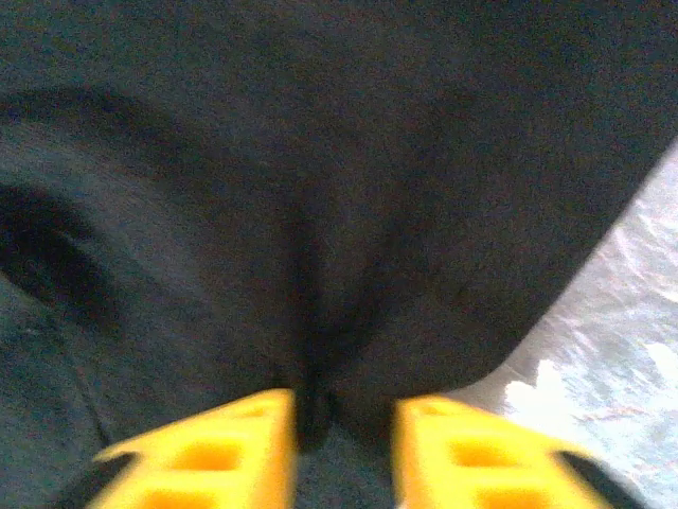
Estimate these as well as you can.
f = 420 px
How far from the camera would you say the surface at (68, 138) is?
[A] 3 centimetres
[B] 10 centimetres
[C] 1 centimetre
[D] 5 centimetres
[B] 10 centimetres
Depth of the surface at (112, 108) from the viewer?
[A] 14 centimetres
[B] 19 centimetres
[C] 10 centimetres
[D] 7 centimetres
[C] 10 centimetres
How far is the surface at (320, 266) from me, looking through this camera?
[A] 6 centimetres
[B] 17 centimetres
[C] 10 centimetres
[C] 10 centimetres
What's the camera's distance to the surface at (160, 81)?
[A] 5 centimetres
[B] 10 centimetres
[B] 10 centimetres
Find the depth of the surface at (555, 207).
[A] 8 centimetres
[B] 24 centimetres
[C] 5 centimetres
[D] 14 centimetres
[A] 8 centimetres
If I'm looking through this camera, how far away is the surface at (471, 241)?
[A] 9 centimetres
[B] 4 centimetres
[A] 9 centimetres
